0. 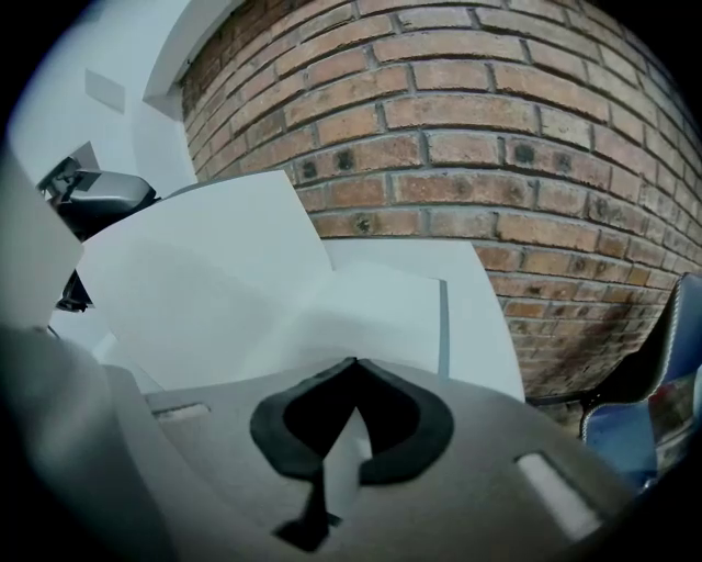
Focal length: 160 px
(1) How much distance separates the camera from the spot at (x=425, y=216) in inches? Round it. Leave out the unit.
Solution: 10
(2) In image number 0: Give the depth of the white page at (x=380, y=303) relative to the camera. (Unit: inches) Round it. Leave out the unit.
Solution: 7
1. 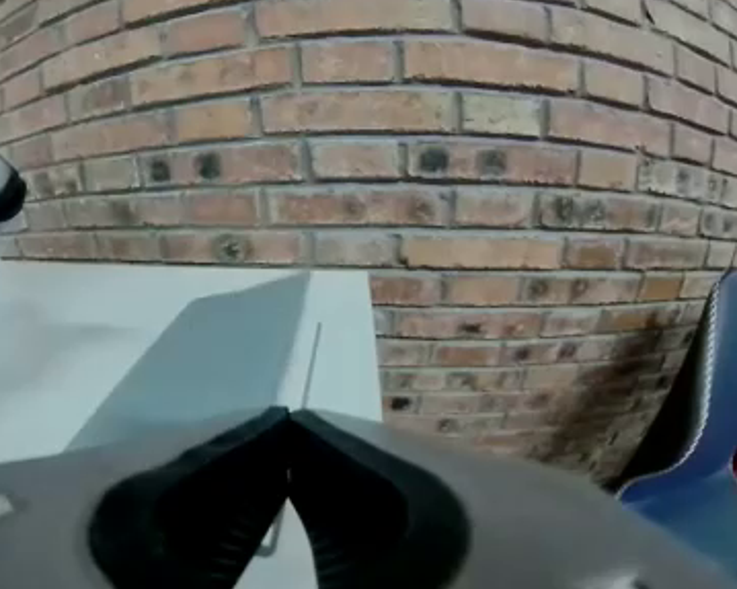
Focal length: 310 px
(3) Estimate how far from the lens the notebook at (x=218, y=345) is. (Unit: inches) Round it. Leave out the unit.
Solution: 11
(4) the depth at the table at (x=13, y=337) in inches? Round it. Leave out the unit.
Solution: 8
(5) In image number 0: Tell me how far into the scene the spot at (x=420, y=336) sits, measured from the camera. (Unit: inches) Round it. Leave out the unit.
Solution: 5
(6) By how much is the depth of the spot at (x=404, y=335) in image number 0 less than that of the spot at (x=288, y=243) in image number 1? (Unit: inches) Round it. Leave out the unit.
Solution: 11
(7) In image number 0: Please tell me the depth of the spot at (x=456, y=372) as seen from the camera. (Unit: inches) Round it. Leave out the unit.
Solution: 4
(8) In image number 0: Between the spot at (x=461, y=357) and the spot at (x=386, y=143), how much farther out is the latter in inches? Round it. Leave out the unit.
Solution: 5
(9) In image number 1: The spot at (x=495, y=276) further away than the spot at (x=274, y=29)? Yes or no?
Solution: Yes.
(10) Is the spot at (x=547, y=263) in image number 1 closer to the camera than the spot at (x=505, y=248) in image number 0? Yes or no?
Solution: No.
